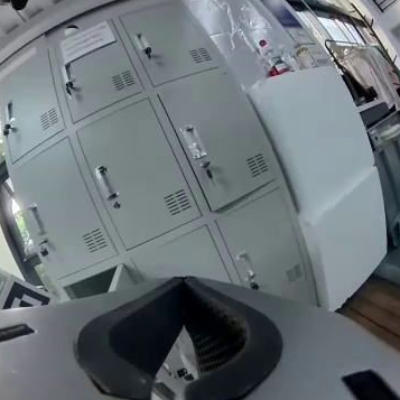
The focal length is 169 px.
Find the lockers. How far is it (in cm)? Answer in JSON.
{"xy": [158, 175], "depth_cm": 50.7}
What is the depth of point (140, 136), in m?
0.50
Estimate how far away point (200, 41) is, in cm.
52.1
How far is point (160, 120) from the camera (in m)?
0.51
